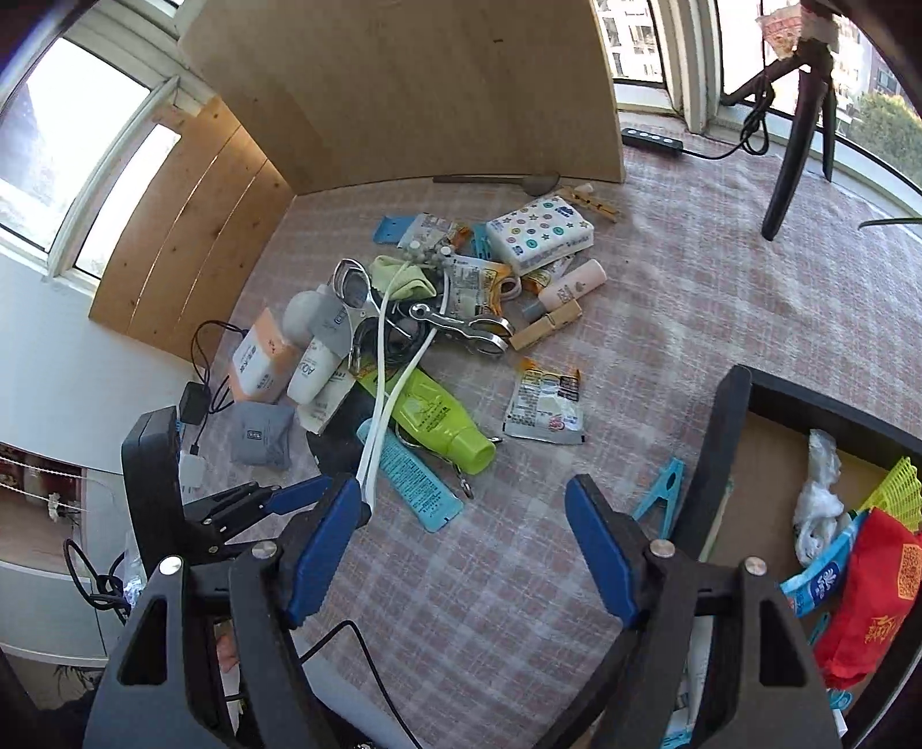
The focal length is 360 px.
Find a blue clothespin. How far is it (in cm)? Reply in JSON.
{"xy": [669, 491], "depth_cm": 18.9}
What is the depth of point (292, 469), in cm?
35.1
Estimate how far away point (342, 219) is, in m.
0.437
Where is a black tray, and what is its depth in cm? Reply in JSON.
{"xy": [720, 461], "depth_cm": 15.1}
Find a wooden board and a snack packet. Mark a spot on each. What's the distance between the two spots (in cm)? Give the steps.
Wooden board: at (403, 86), depth ≈ 26.1 cm
Snack packet: at (544, 403), depth ≈ 24.2 cm
Difference across the image ≈ 33.5 cm
Depth difference = 26.1 - 24.2 = 1.9 cm
Distance = √(difference across the image² + depth difference²) = √(33.5² + 1.9²) = 33.6 cm
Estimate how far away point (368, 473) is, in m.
0.256
